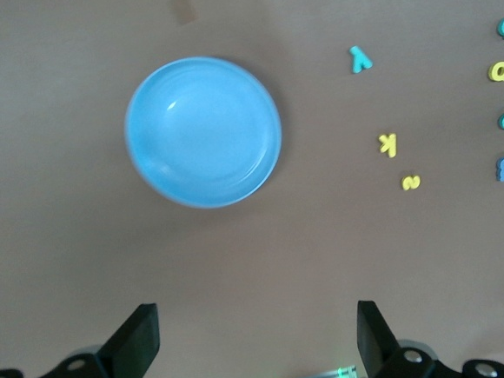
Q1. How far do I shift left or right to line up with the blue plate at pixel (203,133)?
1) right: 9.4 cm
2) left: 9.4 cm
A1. 2) left: 9.4 cm

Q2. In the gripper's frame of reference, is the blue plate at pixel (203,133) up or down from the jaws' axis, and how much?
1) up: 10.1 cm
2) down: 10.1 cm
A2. 1) up: 10.1 cm

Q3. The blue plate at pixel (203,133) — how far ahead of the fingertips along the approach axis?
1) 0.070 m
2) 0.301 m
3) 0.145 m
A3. 2) 0.301 m

